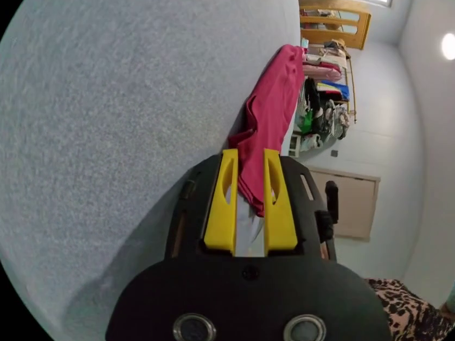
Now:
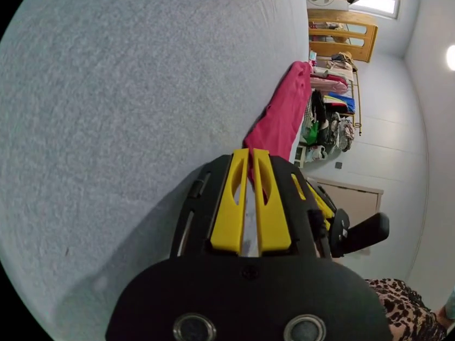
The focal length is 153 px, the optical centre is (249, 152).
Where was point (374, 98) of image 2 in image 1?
[368, 85]
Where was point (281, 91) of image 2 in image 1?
[268, 76]
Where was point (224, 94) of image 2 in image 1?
[181, 78]
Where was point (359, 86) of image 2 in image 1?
[353, 73]
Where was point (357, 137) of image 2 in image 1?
[352, 125]
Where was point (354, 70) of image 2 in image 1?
[348, 58]
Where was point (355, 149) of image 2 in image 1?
[350, 137]
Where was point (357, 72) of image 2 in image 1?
[351, 59]
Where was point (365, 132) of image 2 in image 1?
[360, 119]
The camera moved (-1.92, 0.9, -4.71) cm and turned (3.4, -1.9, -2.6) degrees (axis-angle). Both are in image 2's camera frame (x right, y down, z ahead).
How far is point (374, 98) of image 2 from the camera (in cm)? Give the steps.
Match in image 1: (368, 85)
Lens distortion: too large to triangulate
Depth by eye ~ 214.4 cm
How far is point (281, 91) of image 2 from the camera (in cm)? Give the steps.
Match in image 1: (268, 76)
Lens distortion: too large to triangulate
Depth by eye ~ 31.3 cm
